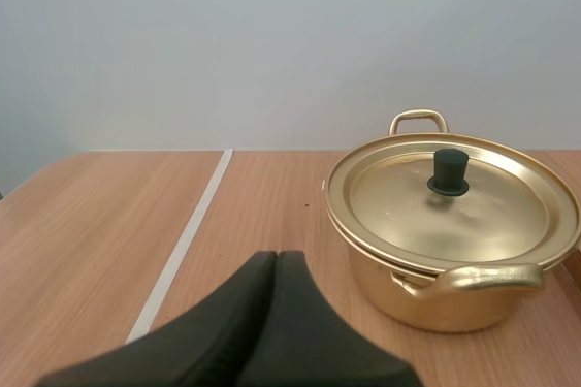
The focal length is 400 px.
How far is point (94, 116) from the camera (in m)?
0.49
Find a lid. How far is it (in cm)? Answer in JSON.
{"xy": [433, 202], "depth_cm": 26.3}
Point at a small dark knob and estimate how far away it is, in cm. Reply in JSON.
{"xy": [449, 182], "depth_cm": 26.7}
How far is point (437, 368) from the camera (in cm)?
24.3
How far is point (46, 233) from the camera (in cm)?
36.4
